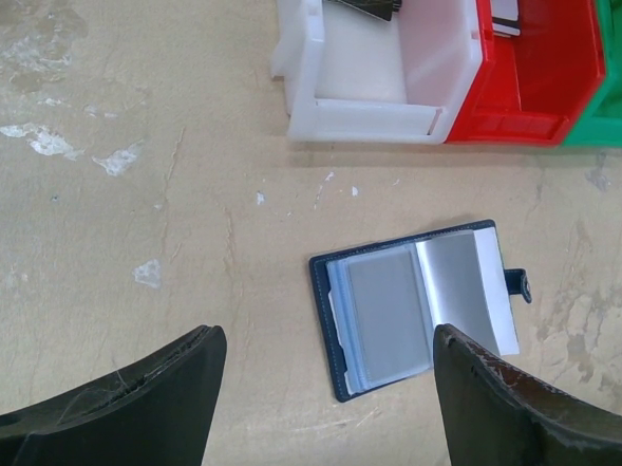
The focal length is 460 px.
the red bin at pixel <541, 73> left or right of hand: right
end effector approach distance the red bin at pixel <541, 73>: 11.7 in
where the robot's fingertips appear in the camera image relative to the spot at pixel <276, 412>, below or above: above
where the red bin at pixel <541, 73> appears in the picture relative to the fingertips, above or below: above
